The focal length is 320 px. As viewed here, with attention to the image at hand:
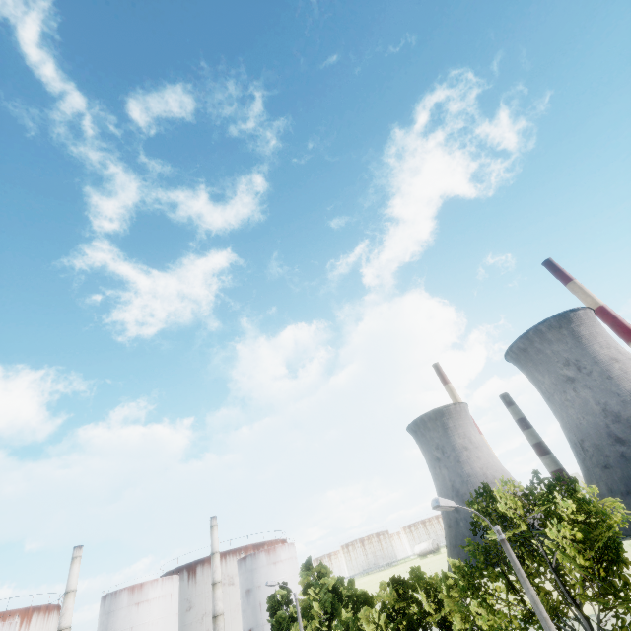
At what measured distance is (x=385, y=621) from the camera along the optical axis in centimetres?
2438

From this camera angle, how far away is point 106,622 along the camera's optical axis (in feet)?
176

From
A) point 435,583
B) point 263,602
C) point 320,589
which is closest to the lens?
point 435,583

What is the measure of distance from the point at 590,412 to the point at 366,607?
72.3 m

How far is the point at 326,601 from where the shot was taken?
28734 millimetres

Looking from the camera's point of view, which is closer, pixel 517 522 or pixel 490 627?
pixel 517 522

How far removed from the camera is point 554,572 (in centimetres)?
1484

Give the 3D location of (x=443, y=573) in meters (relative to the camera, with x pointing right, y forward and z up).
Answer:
(8.41, 20.78, -16.98)

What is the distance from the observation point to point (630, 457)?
62.3 metres

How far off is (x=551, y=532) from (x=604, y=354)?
83995 millimetres

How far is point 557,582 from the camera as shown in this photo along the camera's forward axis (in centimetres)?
1580

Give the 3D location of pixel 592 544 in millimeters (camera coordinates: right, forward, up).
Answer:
(11354, 12953, -9411)

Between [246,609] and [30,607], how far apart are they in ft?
203

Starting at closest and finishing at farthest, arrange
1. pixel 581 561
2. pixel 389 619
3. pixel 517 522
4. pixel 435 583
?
1. pixel 581 561
2. pixel 517 522
3. pixel 389 619
4. pixel 435 583

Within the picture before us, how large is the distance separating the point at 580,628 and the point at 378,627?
65.0ft

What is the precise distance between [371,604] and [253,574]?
2044 inches

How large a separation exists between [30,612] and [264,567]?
6560cm

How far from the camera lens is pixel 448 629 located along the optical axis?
2219cm

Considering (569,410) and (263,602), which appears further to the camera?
(569,410)

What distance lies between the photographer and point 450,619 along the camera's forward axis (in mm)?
22234

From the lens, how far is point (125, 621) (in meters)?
53.2

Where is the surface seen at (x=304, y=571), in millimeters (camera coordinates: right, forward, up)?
(-1166, 32438, -26305)

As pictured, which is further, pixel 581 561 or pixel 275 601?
pixel 275 601
